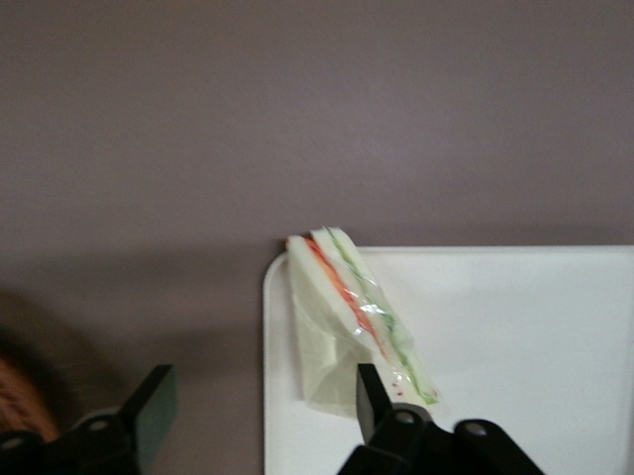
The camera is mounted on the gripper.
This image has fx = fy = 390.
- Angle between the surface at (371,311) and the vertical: 56 degrees
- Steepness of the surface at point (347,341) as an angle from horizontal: 44 degrees
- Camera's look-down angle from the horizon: 80 degrees
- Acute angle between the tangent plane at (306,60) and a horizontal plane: 0 degrees
